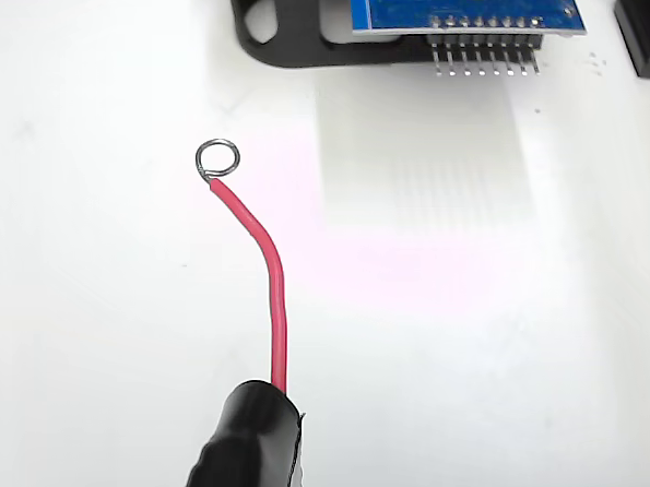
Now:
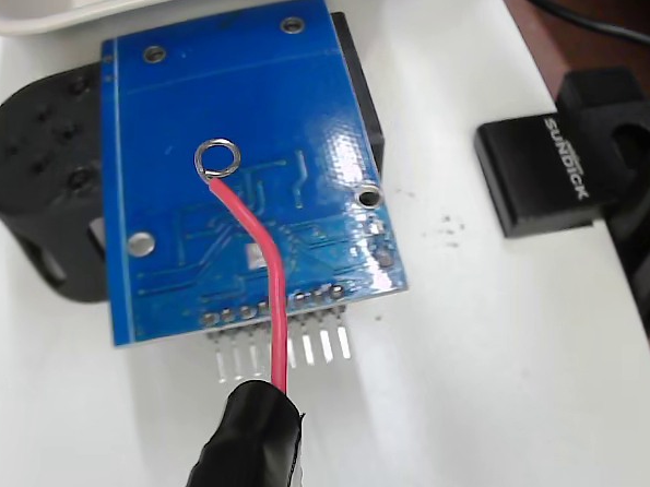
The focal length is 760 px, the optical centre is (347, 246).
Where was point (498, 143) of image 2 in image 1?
[634, 6]
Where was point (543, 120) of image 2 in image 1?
out of view
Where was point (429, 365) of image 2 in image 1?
[577, 150]
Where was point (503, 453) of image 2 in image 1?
[634, 229]
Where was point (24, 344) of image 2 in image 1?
[214, 95]
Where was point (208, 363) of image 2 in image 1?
[390, 121]
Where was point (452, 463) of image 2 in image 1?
[593, 228]
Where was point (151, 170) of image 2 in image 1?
out of view
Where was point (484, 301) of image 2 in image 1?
[620, 115]
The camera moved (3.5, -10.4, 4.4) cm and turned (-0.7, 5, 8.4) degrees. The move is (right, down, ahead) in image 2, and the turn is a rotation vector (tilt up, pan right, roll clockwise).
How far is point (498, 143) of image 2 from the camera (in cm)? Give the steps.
Match in image 1: (634, 6)
Lens distortion: too large to triangulate
Estimated depth ≈ 31.1 cm
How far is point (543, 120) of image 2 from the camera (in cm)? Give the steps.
Match in image 1: out of view, so can't triangulate
Estimated depth ≈ 31.7 cm
